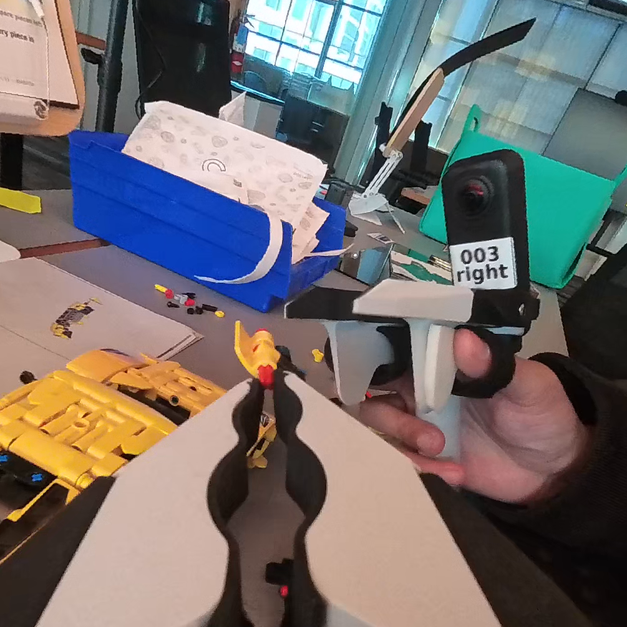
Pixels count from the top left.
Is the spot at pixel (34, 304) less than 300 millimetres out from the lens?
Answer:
no
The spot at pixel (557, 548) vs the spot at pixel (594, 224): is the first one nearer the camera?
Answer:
yes
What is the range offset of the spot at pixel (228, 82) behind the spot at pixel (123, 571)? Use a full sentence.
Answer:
Relative to the camera, the spot at pixel (228, 82) is deeper than the spot at pixel (123, 571) by 1637 millimetres.
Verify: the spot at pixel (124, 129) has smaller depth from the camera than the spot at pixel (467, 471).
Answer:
no
